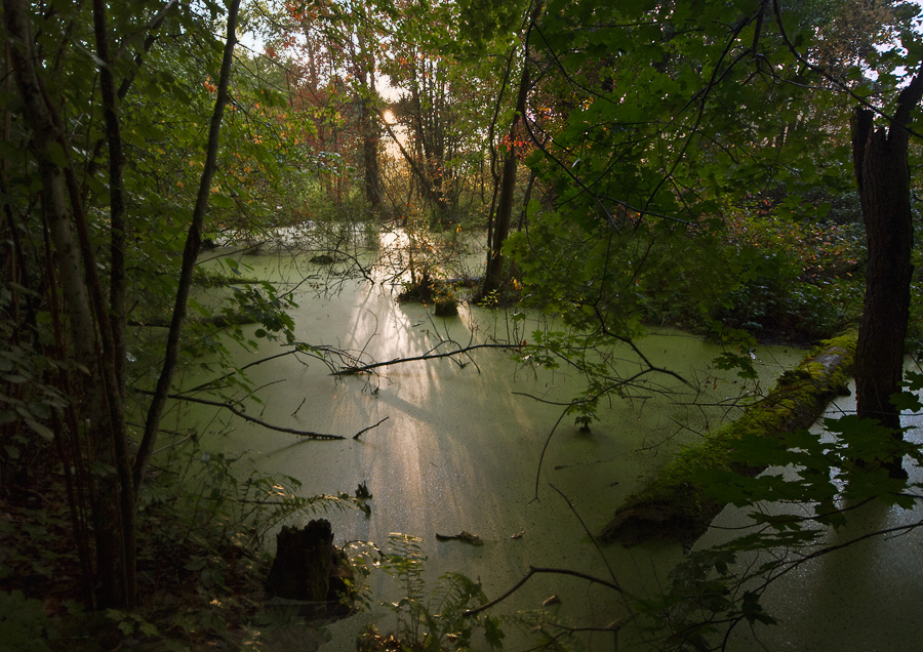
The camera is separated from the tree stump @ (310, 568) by 263.3 cm.
